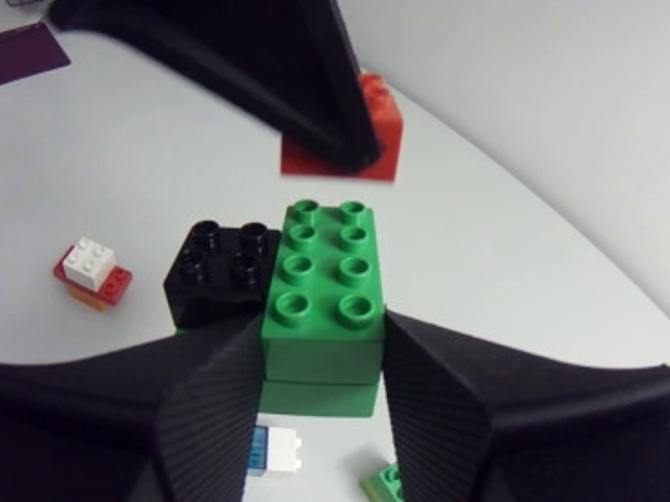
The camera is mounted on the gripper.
Am I right that the green brick at 322,331 is wider than 5 centimeters? Write 1 for yes and 0 for no.
0
